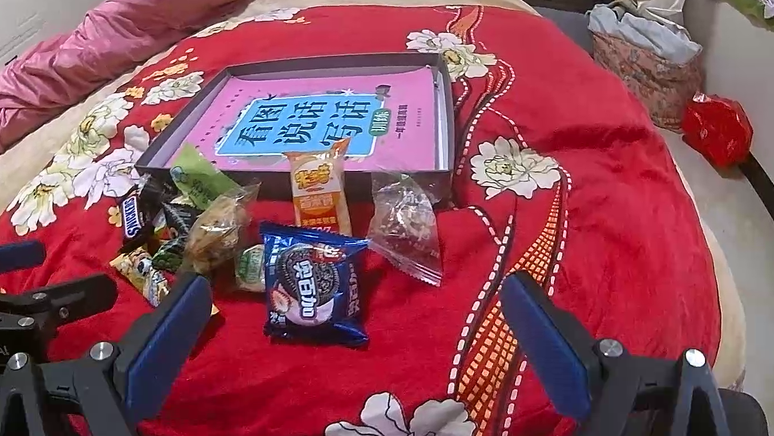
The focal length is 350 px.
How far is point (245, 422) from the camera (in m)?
0.17
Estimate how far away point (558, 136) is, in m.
0.31
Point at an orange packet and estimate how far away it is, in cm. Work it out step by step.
Location: (318, 191)
Endpoints: (291, 188), (343, 186)
Size in the image = sqrt((343 - 291)**2 + (188 - 186)**2) = 52 px
Physical size ~ 3.7 cm
Depth = focal length * physical size / size in the image = 350 * 3.7 / 52 = 24.9 cm
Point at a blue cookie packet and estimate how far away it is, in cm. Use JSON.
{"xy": [314, 282], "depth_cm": 19.9}
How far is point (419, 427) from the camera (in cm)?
15.6
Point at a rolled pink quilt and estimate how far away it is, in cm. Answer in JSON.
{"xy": [106, 42], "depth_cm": 65.3}
